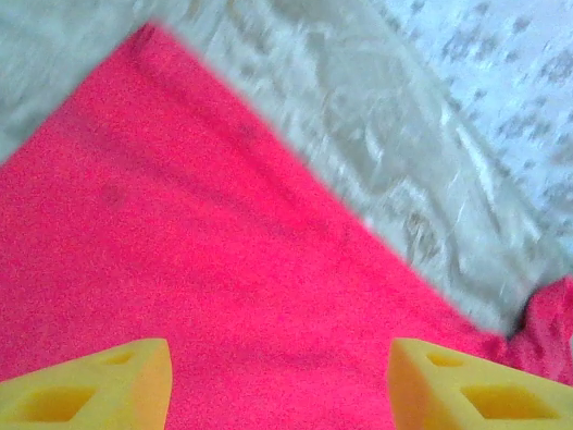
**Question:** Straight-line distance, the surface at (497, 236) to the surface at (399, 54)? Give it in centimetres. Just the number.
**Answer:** 22.3

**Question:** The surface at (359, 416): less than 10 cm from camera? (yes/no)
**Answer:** no

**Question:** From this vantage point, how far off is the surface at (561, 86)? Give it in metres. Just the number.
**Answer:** 0.385

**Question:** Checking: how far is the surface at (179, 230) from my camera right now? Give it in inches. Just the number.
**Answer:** 9.6

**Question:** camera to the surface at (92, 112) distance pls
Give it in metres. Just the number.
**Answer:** 0.220

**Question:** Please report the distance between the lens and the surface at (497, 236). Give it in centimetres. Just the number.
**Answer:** 46.3

